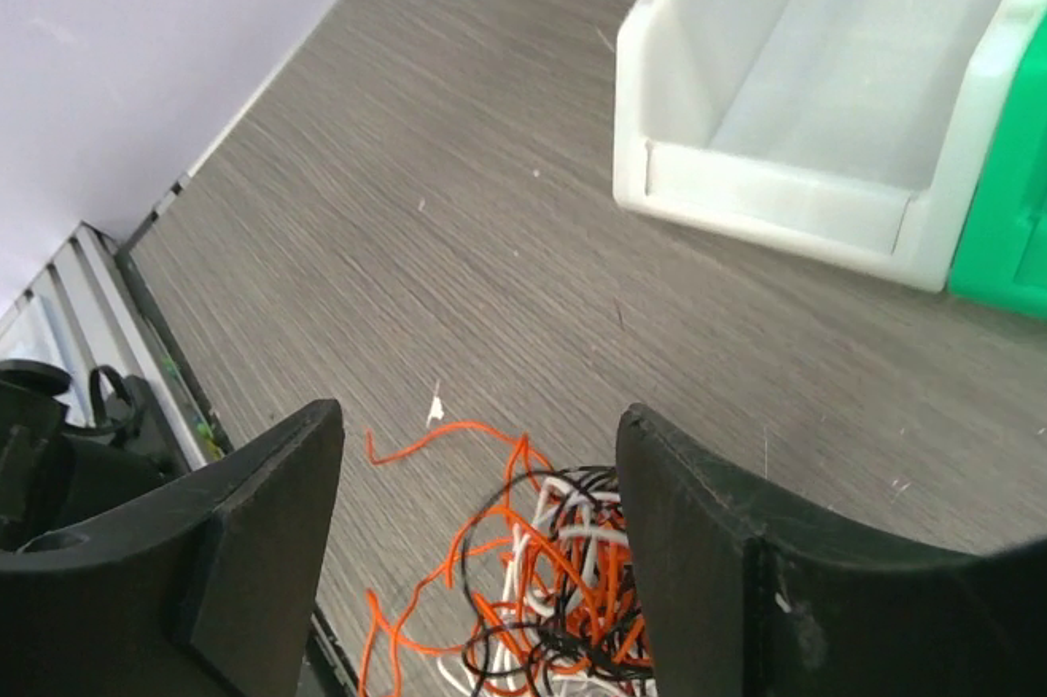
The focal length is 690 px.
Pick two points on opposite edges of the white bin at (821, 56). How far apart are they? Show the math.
True size ~ 11.9 cm
Opposite edges: (628, 16), (998, 116)
Apparent size = sqrt((998 - 628)**2 + (116 - 16)**2) = 383 px
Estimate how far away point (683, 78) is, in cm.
26.4
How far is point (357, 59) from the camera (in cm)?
47.0
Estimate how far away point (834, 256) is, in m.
0.23
